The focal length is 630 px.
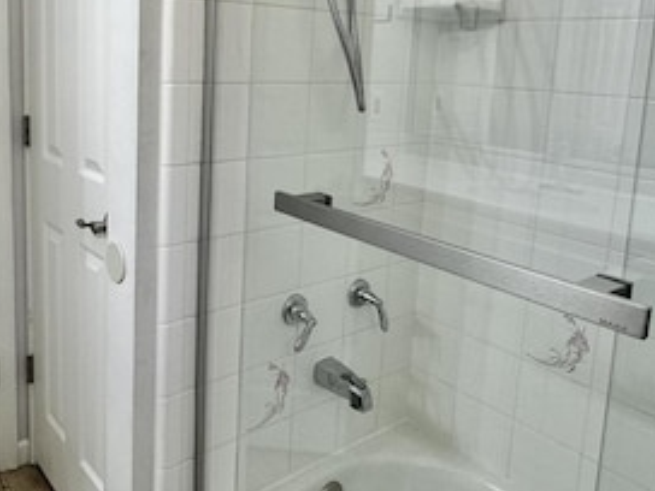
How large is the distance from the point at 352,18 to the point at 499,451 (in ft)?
3.45

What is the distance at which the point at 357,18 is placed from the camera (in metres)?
1.33

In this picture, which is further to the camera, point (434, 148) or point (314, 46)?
point (434, 148)

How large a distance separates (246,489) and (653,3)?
1248 mm

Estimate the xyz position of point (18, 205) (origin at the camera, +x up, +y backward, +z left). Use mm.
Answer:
(113, -1679, 882)

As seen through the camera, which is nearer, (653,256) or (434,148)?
(653,256)

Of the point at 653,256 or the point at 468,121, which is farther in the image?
the point at 468,121

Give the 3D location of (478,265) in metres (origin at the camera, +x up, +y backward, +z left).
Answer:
(-0.02, -0.94, -0.20)

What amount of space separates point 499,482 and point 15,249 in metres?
1.36

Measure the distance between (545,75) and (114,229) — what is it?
963 mm

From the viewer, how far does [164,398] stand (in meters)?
1.22

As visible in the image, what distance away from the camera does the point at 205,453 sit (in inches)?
52.0

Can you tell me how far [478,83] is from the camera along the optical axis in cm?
150

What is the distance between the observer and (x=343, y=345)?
5.02 ft

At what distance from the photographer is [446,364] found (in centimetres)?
169

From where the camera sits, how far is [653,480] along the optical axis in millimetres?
1289

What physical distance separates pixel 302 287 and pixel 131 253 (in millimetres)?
421

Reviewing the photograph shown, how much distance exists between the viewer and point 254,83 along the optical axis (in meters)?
1.18

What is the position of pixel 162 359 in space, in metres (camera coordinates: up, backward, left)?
(-0.21, -1.20, 0.32)

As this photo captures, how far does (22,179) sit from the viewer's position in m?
1.67

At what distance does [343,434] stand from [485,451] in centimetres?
34
